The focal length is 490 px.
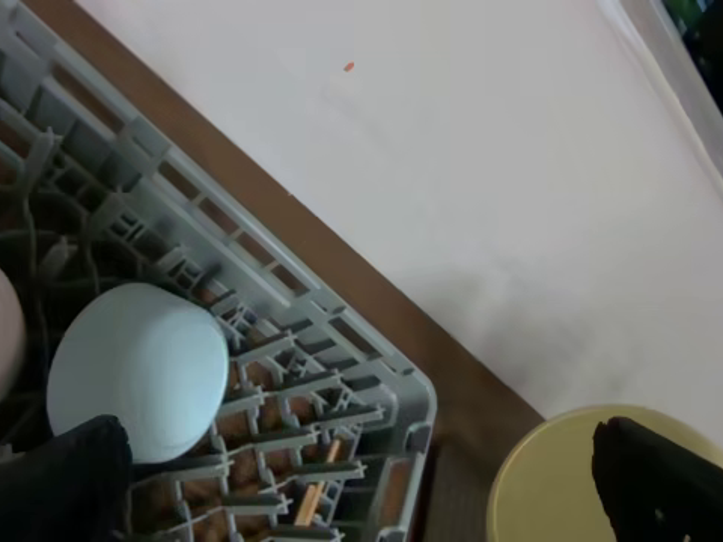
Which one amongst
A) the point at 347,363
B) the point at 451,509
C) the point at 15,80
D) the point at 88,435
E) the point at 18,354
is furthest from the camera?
the point at 451,509

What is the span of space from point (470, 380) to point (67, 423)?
53.0 cm

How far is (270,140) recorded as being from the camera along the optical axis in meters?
0.523

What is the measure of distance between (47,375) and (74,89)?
0.667ft

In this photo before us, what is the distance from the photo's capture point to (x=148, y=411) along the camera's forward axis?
29.2cm

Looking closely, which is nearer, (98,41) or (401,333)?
(98,41)

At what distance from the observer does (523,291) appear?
0.597 metres

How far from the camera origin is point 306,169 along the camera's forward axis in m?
0.541

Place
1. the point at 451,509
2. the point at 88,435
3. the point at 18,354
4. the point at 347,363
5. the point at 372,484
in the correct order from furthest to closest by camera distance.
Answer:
the point at 451,509 → the point at 347,363 → the point at 372,484 → the point at 18,354 → the point at 88,435

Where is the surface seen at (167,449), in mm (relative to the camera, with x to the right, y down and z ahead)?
(-121, 111, 302)

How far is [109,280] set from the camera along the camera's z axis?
0.376 meters

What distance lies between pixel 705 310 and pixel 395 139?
398 mm

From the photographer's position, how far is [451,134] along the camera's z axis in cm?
46.8

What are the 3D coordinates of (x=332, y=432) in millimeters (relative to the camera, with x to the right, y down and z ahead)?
(-29, 159, 479)

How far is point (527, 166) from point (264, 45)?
0.273 meters

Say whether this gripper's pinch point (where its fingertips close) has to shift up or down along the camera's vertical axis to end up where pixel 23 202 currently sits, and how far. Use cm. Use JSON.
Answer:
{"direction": "up", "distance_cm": 8.4}

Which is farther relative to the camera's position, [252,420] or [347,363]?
[347,363]

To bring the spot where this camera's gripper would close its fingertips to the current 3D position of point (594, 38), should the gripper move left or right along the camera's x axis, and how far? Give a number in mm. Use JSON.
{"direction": "right", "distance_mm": 183}

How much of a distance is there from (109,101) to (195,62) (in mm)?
158

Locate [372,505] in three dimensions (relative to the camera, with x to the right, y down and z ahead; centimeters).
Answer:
(1.0, 20.4, 42.3)

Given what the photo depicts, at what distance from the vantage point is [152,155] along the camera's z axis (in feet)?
1.209

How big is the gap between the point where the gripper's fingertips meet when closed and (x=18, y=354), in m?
0.255

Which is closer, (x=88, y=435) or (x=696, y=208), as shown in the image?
(x=88, y=435)

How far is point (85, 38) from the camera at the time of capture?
0.453 m

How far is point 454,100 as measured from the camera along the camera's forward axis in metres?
0.443

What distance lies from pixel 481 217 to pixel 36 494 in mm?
500

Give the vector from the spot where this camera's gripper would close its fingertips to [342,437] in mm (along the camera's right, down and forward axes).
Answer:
(-17, 131, 388)
